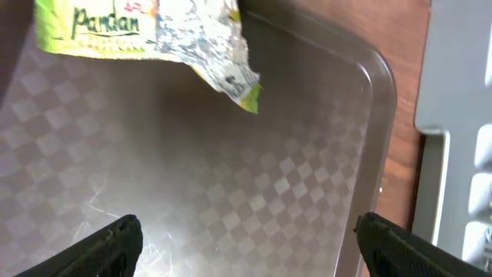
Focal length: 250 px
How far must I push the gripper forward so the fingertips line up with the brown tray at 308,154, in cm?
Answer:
11.9 cm
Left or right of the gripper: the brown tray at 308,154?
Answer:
Right
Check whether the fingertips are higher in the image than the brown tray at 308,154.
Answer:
No
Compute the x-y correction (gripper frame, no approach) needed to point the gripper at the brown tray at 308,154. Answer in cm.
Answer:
Right: 5.4 cm; down: 3.6 cm
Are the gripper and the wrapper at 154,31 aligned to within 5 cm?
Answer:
No
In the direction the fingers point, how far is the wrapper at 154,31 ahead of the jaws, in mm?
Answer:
117 mm
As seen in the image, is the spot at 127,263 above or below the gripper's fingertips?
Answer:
Below
